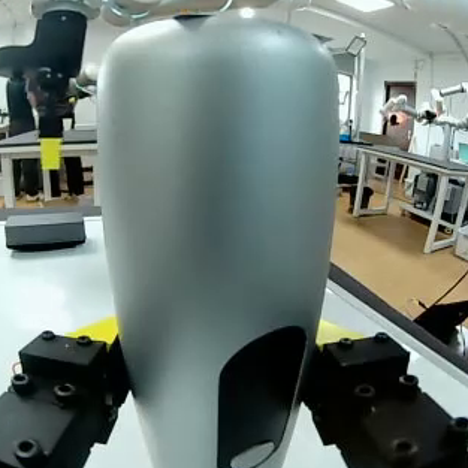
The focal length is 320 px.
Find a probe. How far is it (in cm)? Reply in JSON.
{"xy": [217, 229], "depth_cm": 6.2}
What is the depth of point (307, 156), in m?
0.064
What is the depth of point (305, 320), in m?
0.074
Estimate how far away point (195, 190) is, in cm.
6.0
